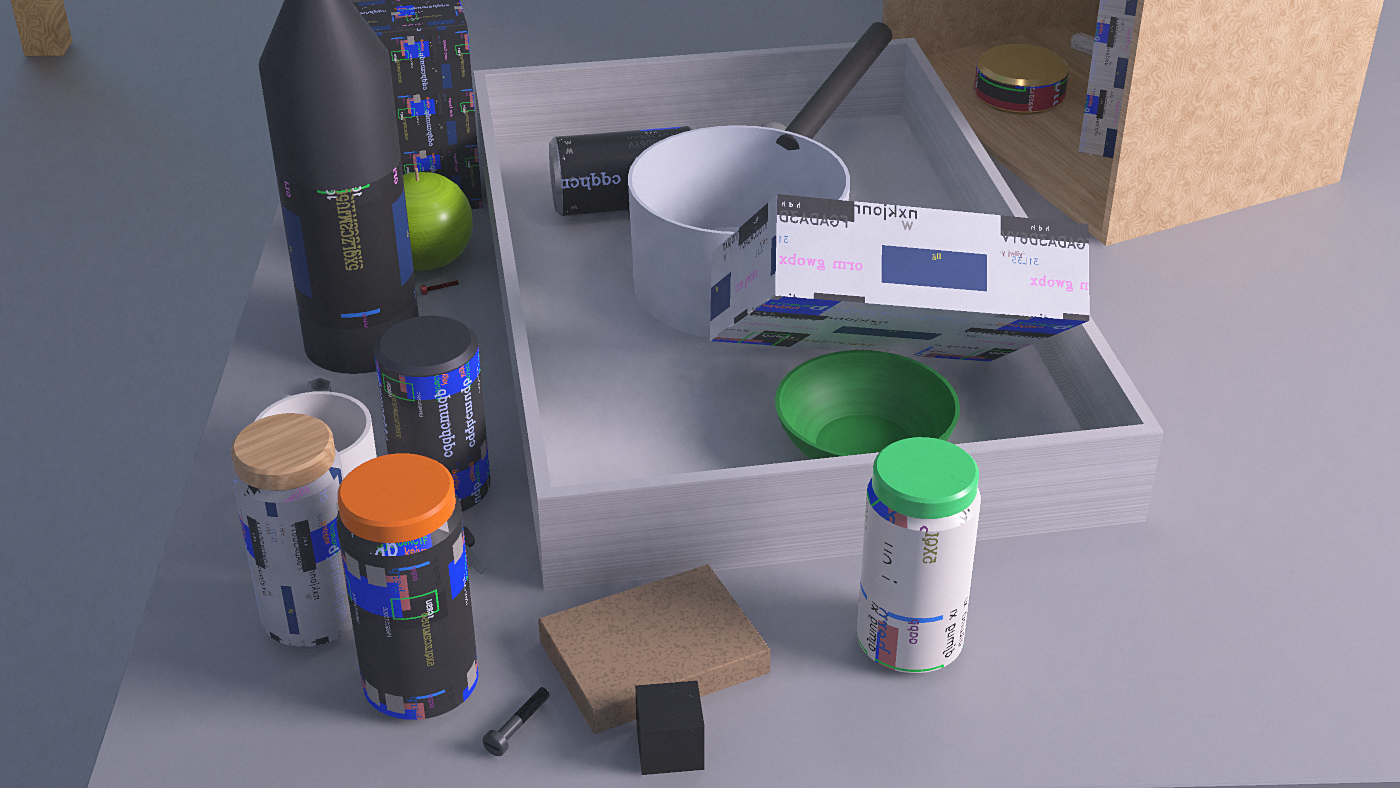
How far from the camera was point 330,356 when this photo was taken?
1.29m

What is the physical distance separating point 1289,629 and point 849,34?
892 mm

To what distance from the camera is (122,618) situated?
225.2 cm

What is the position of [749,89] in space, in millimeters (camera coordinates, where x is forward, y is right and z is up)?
(1589, 45, 276)

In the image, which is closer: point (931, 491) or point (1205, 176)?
point (931, 491)

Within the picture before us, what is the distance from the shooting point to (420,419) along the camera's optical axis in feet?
3.66

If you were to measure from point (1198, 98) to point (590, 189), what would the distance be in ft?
1.62

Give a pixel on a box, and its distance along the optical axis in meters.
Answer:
(652, 644), 1.041 meters

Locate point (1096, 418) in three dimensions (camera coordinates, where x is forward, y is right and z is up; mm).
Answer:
(1209, 273, -17)

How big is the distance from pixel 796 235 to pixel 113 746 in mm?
510

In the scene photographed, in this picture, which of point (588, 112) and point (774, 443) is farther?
point (588, 112)

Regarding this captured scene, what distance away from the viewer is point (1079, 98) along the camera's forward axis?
64.86 inches

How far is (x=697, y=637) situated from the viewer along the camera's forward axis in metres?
1.05

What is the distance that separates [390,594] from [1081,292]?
496mm

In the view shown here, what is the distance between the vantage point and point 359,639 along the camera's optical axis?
99.3cm

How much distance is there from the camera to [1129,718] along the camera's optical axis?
1020 millimetres

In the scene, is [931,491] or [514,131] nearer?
[931,491]

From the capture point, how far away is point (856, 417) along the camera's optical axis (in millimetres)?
1244
